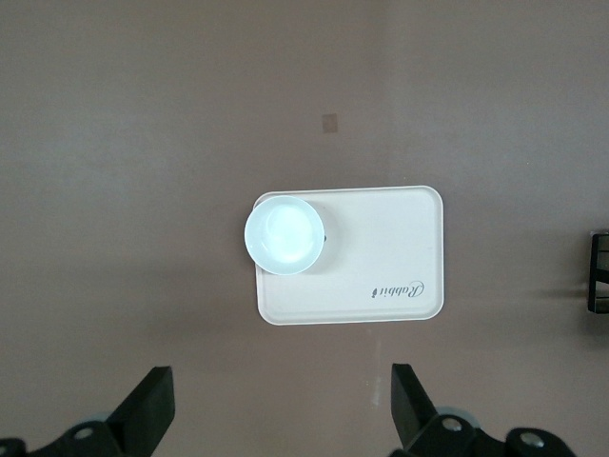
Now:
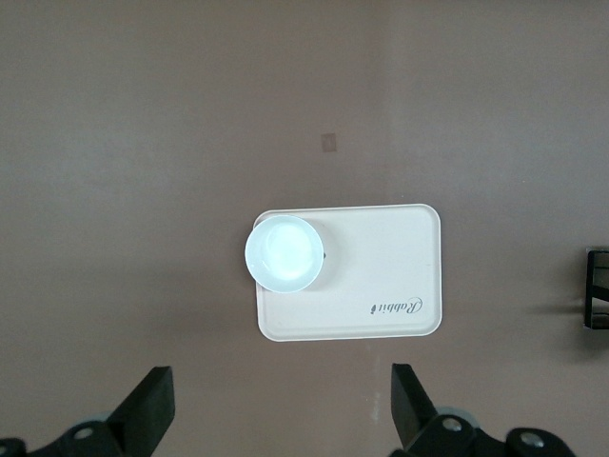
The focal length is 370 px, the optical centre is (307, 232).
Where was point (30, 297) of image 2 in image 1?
[27, 280]
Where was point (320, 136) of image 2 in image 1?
[321, 117]
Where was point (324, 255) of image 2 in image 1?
[325, 238]
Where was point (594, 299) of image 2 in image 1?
[598, 283]
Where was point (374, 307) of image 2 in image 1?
[375, 290]
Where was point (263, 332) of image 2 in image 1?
[262, 316]
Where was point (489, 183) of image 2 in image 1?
[493, 165]
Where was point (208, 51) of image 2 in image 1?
[207, 30]
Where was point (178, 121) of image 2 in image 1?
[176, 101]
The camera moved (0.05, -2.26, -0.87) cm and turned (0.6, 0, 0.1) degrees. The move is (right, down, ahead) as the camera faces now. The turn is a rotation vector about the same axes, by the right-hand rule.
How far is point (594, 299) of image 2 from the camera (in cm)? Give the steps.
Match in image 1: (598, 283)
Lens distortion: small
Corrected for the turn = (598, 283) rotated by (-0.6, 0, -0.1) degrees = (599, 286)
Disparity in y = 286 - 299 = -13 px
Pixels from centre = 286 - 232 = 54 px
Depth = (focal length × move down - pixels from centre × move ahead) / disparity = (370 × (-2.26) - 54 × (-0.87)) / (-13) = (-836.2 - (-46.98)) / (-13) = -789.22 / (-13) = 60.7 cm
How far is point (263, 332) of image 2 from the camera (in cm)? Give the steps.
Match in image 1: (262, 316)
Lens distortion: small
Corrected for the turn = (262, 316) rotated by (-0.6, 0, -0.1) degrees = (262, 320)
Disparity in y = 320 - 332 = -12 px
Pixels from centre = 320 - 232 = 88 px
Depth = (focal length × move down - pixels from centre × move ahead) / disparity = (370 × (-2.26) - 88 × (-0.87)) / (-12) = (-836.2 - (-76.56)) / (-12) = -759.64 / (-12) = 63.3 cm
